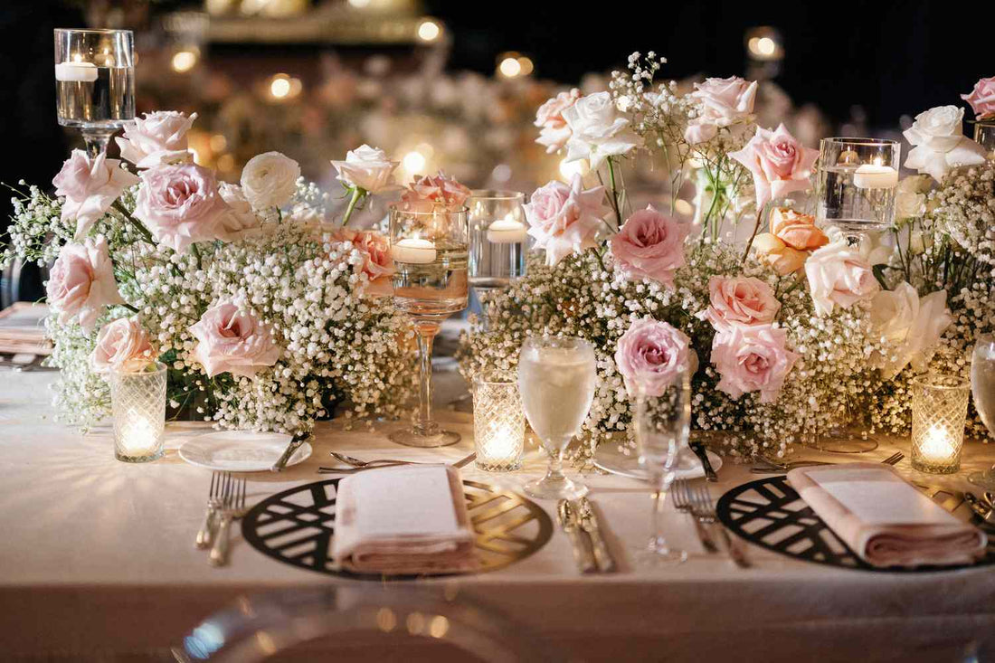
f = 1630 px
<question>Which is largest, the white plate near column 633, row 468 or the black placemat near column 314, row 526?
A: the black placemat
B: the white plate</question>
<answer>A</answer>
<question>The folded napkin near column 886, row 516, length end to end?
A: 0.25 m
B: 0.49 m
C: 0.06 m
D: 0.12 m</question>
<answer>A</answer>
<question>distance from camera to the folded napkin near column 886, row 516?
A: 1.92 m
B: 0.89 m</question>
<answer>A</answer>
